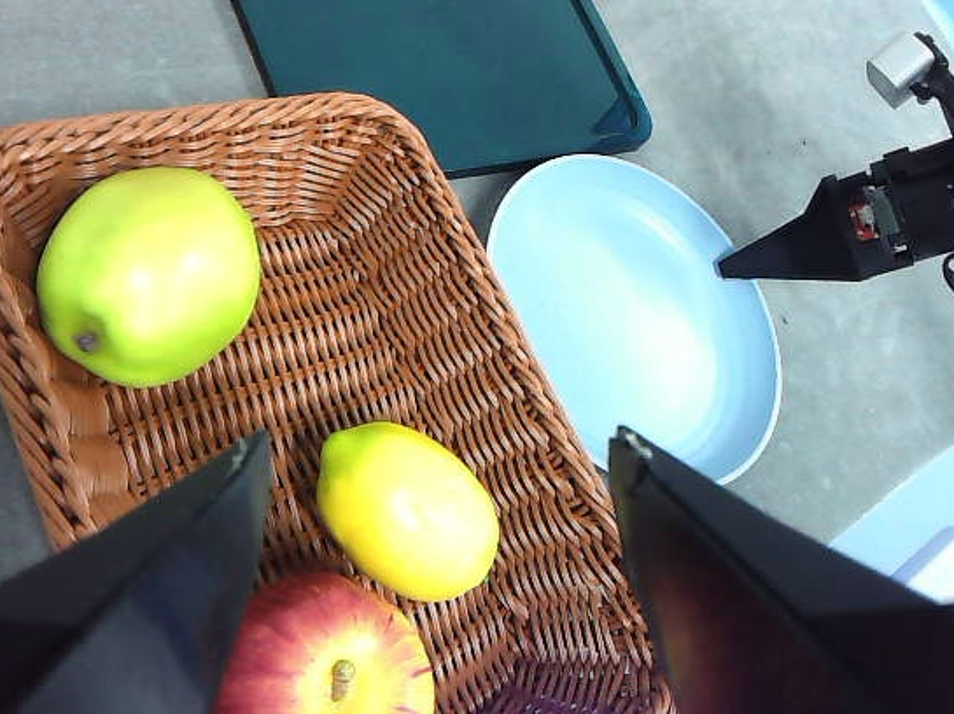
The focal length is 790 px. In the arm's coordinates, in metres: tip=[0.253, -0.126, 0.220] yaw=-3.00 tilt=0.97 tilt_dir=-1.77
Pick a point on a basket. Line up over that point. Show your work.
Basket: pixel (394, 259)
Where the gripper would land: (197, 630)
Offset right in the image ≈ 0.061 m
Offset up in the image ≈ 0.161 m
Image right, in the arm's axes = (cos(yaw), sin(yaw)) = (cos(-3.00), sin(-3.00)) = (-0.990, -0.141)
Image up, in the arm's axes = (-sin(yaw), cos(yaw)) = (0.141, -0.990)
Move = offset right × image right + offset up × image up = 0.061 × (-0.990, -0.141) + 0.161 × (0.141, -0.990) = (-0.038, -0.168) m
New position = tip + move = (0.253, -0.126) + (-0.038, -0.168) = (0.215, -0.294) m
Length of the move = √((-0.038)² + (-0.168)²) = 0.172 m
Lined up before the move (within 0.02 m)? 0.172 ≥ 0.02, so no
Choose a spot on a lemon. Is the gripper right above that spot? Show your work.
Lemon: pixel (406, 506)
Where the gripper would land: (197, 630)
Offset right in the image ≈ 0.055 m
Offset up in the image ≈ 0.035 m
Image right, in the arm's axes = (cos(yaw), sin(yaw)) = (cos(-3.00), sin(-3.00)) = (-0.990, -0.141)
Image up, in the arm's axes = (-sin(yaw), cos(yaw)) = (0.141, -0.990)
Move = offset right × image right + offset up × image up = 0.055 × (-0.990, -0.141) + 0.035 × (0.141, -0.990) = (-0.050, -0.042) m
New position = tip + move = (0.253, -0.126) + (-0.050, -0.042) = (0.203, -0.168) m
Length of the move = √((-0.050)² + (-0.042)²) = 0.065 m
Lined up (within 0.02 m)? 0.065 ≥ 0.02, so no
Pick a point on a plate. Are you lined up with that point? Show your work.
Plate: pixel (624, 312)
Where the gripper would land: (197, 630)
Offset right in the image ≈ 0.223 m
Offset up in the image ≈ 0.186 m
Image right, in the arm's axes = (cos(yaw), sin(yaw)) = (cos(-3.00), sin(-3.00)) = (-0.990, -0.141)
Image up, in the arm's axes = (-sin(yaw), cos(yaw)) = (0.141, -0.990)
Move = offset right × image right + offset up × image up = 0.223 × (-0.990, -0.141) + 0.186 × (0.141, -0.990) = (-0.195, -0.216) m
New position = tip + move = (0.253, -0.126) + (-0.195, -0.216) = (0.058, -0.342) m
Length of the move = √((-0.195)² + (-0.216)²) = 0.291 m
Lined up (within 0.02 m)? 0.291 ≥ 0.02, so no
